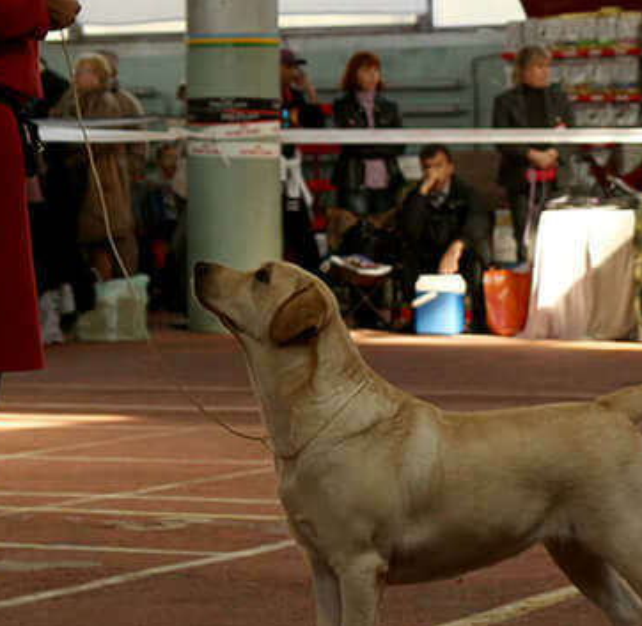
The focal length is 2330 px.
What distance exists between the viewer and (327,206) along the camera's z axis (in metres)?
18.3

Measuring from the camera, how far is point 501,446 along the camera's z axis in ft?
12.9

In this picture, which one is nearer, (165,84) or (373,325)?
(373,325)

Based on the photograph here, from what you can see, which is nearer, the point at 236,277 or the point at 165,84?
the point at 236,277

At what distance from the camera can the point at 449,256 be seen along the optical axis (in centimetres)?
1539

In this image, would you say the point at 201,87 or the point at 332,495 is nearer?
the point at 332,495

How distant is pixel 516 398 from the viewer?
411 inches

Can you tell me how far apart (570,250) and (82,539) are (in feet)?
27.9

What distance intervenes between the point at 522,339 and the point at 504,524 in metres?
10.6

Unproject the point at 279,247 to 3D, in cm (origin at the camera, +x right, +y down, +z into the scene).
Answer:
(-27, -42, 1508)

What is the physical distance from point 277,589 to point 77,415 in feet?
15.4

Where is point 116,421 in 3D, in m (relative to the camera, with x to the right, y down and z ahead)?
(-0.83, 0.44, 9.51)

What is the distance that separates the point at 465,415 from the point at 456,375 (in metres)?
7.69

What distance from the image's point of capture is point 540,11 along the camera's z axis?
18.9 meters

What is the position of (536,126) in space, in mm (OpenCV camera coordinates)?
(1429, -1235, 15476)

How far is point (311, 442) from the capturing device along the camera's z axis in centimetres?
383

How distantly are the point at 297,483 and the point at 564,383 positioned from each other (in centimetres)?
741

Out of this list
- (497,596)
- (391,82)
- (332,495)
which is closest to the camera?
(332,495)

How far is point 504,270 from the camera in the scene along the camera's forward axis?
15066 millimetres

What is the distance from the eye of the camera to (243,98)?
48.3 ft

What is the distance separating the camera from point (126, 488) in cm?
717

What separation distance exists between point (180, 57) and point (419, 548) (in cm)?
1886

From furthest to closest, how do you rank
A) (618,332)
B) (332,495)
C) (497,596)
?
(618,332), (497,596), (332,495)
